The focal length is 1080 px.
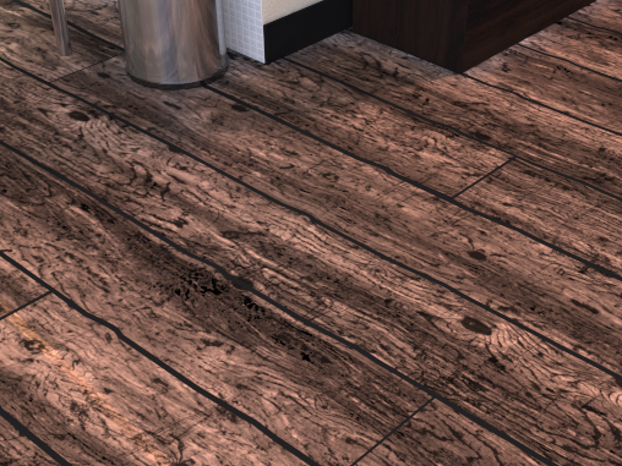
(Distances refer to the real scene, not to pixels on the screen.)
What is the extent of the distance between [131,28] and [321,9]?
448 mm

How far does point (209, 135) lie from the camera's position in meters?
2.15

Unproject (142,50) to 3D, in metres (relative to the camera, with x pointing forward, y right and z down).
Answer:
(2.26, -0.35, -0.38)

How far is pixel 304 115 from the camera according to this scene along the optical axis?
2.21 metres

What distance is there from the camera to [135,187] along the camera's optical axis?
6.56 ft

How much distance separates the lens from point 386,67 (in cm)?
238

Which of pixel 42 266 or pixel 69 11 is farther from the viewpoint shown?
pixel 69 11

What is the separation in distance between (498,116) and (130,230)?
795 millimetres

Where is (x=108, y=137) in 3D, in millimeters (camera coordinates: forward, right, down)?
(2145, -394, -187)

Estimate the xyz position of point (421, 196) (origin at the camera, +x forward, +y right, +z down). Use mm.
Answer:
(1965, 202, -67)

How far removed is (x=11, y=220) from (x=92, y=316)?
0.31 metres

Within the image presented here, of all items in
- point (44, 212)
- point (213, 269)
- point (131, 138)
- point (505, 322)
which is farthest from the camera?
point (131, 138)

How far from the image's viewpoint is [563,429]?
1497 mm

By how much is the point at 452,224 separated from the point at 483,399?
427mm

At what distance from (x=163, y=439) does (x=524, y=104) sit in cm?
113

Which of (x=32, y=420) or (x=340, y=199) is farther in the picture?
(x=340, y=199)

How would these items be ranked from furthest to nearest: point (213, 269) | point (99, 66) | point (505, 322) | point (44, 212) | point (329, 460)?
point (99, 66) → point (44, 212) → point (213, 269) → point (505, 322) → point (329, 460)

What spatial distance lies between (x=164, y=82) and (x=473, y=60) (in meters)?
0.67

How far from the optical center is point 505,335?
1654 mm

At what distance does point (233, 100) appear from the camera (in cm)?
226

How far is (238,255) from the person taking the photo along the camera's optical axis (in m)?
1.83

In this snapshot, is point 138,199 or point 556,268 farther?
point 138,199

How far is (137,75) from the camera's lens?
231 cm
